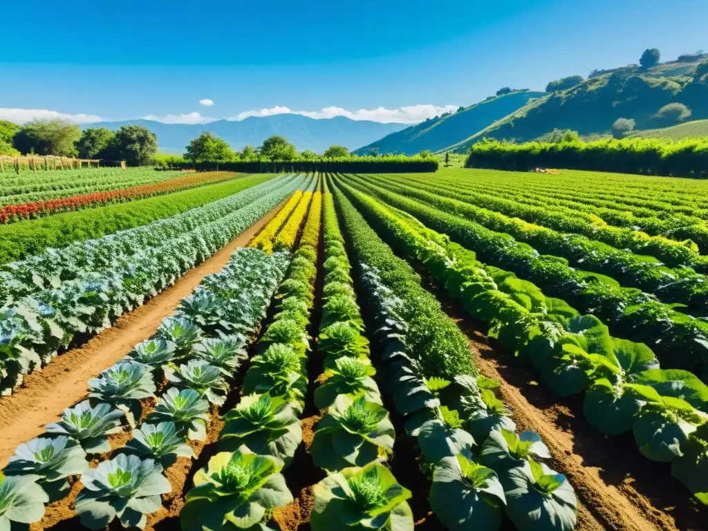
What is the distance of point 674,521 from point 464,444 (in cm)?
218

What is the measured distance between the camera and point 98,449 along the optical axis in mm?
3738

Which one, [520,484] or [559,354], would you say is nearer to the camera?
[520,484]

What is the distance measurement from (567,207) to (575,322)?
21.2 meters

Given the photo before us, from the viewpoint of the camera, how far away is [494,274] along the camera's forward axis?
9422 millimetres

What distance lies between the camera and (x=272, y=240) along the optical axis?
1510cm

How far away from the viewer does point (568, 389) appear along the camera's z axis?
539 cm

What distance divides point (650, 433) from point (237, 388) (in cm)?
558

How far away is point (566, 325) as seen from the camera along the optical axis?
650 cm

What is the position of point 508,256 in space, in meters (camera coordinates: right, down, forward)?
(4.92, -0.27, 11.86)

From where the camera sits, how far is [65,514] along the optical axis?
143 inches

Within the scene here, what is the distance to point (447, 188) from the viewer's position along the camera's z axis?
39.2 meters

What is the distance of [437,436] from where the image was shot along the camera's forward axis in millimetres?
3896

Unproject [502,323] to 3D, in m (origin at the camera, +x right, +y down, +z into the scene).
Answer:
(2.98, 1.17, 7.48)

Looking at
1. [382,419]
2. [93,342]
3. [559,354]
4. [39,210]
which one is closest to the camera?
[382,419]

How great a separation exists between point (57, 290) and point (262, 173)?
74.5 metres

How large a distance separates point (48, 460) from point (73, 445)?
28 cm

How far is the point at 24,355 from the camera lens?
18.3 feet

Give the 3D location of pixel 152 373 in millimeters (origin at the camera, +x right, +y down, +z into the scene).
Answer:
(-2917, 1566, 5395)

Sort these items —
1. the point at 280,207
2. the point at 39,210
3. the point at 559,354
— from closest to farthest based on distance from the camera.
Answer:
1. the point at 559,354
2. the point at 39,210
3. the point at 280,207

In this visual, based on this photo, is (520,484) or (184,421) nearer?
(520,484)

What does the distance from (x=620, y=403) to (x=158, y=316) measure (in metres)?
9.71

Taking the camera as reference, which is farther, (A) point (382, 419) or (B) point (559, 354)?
(B) point (559, 354)
